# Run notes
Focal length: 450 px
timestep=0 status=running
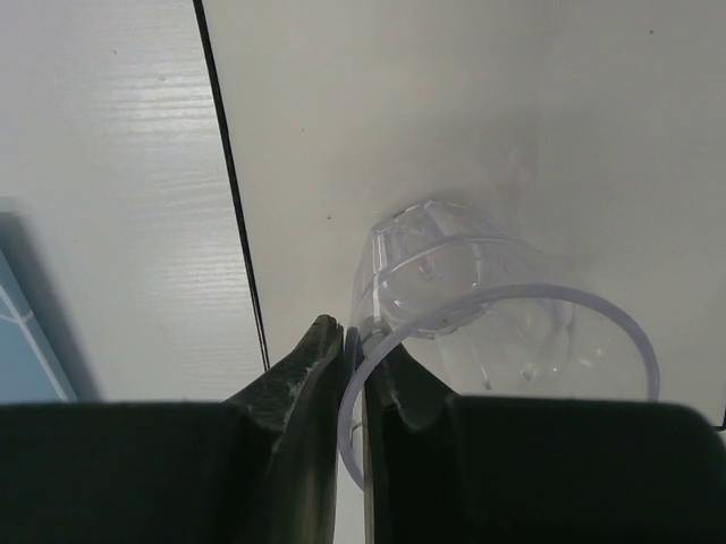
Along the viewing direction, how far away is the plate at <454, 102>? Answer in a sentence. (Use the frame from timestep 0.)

Seen from the camera, the plate at <454, 102> lies at a depth of 18.1 cm.

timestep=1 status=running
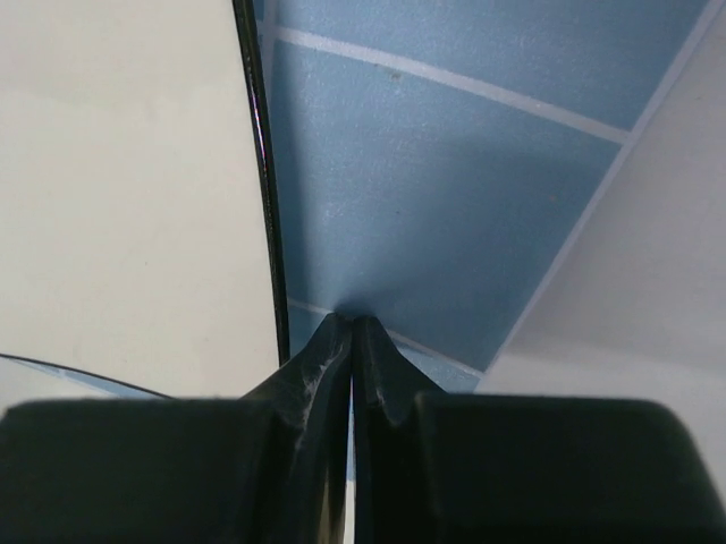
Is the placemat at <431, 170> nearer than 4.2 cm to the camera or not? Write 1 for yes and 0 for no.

0

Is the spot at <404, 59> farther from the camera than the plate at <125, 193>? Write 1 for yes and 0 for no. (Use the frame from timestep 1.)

0

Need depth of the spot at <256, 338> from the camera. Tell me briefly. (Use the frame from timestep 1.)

The spot at <256, 338> is at a depth of 16.4 cm.

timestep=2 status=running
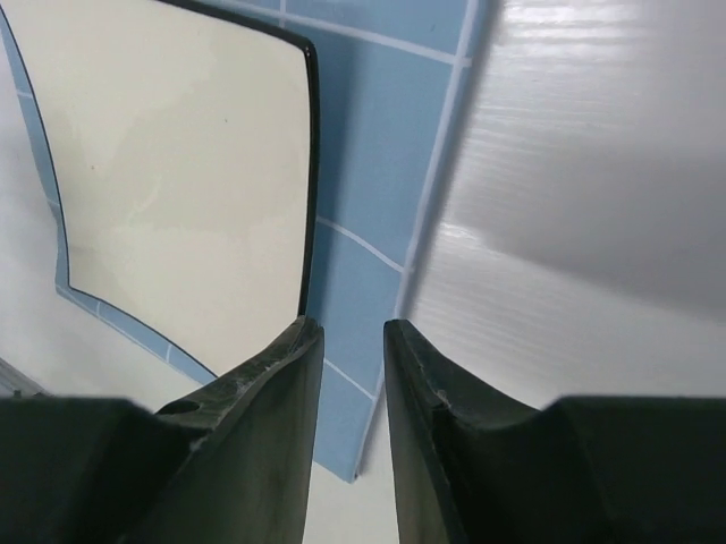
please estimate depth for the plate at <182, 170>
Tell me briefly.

The depth at the plate at <182, 170> is 23.4 cm.

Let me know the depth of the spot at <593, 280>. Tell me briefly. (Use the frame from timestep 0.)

The spot at <593, 280> sits 20.8 cm from the camera.

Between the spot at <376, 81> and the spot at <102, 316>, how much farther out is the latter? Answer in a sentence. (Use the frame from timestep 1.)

The depth offset of the spot at <102, 316> relative to the spot at <376, 81> is 8.1 cm.

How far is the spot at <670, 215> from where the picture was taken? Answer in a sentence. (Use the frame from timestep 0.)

The camera sees the spot at <670, 215> at a depth of 19.5 cm.

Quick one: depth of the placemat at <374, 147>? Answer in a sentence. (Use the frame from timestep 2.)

The placemat at <374, 147> appears at a camera distance of 18.0 cm.

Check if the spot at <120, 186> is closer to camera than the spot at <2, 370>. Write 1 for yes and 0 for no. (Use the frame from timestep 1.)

1

